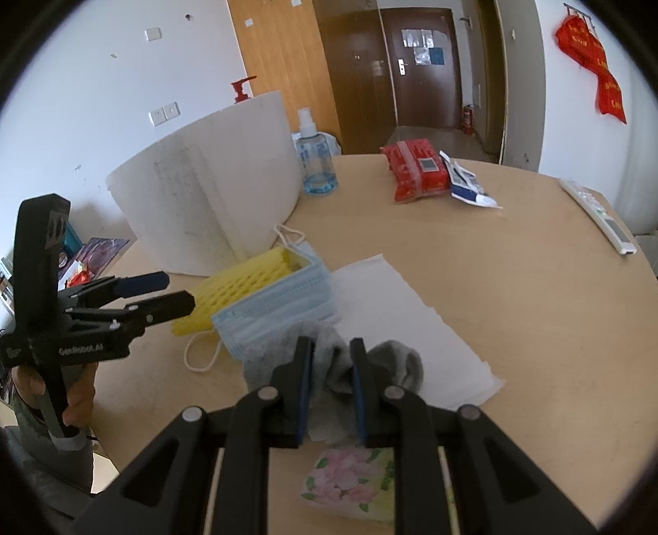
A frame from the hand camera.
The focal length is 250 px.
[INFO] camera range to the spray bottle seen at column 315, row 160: 12.4 inches
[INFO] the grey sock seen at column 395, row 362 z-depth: 4.7 inches
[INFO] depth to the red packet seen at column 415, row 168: 11.0 inches
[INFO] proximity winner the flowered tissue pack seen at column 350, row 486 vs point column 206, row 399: The flowered tissue pack seen at column 350, row 486
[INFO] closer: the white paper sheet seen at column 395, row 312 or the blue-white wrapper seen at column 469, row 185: The white paper sheet
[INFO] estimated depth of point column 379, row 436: 2.5 inches
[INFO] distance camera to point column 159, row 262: 10.9 inches
